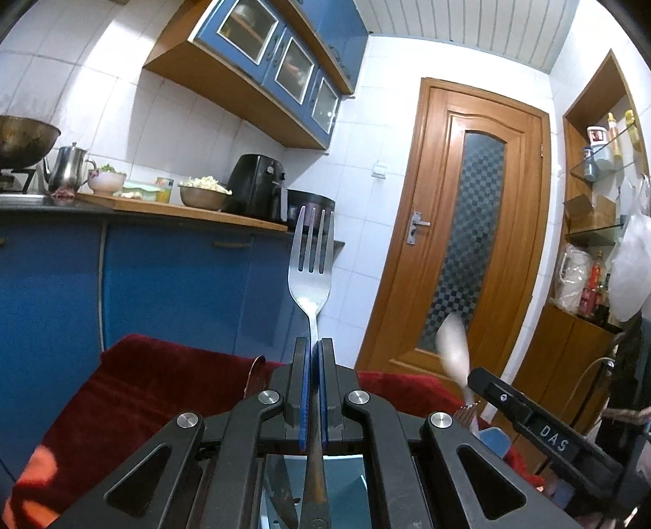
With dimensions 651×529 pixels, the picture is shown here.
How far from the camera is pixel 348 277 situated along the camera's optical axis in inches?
58.28

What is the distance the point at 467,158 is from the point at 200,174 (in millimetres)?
1376

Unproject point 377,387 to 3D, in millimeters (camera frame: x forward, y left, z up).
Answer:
(385, -85, -198)

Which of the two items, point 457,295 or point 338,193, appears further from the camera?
point 338,193

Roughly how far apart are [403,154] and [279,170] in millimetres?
718

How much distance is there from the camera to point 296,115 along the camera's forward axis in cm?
108.6

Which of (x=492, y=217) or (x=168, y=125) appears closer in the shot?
(x=168, y=125)

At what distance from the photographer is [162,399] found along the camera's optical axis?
226mm

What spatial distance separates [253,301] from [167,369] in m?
0.574

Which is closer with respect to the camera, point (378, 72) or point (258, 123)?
point (258, 123)

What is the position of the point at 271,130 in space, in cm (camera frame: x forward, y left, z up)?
(129.5, 29.1, 74.1)

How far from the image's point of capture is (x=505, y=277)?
1.163 meters

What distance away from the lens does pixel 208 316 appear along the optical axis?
661 millimetres

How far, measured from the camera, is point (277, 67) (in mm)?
844

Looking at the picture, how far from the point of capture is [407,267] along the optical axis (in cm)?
136.1

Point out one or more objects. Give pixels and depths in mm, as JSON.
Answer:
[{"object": "fork", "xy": [311, 261], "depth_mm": 160}, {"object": "red cloth", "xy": [152, 382], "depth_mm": 246}]

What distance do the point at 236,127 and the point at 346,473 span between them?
4.589 ft

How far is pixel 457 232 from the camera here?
4.155 ft
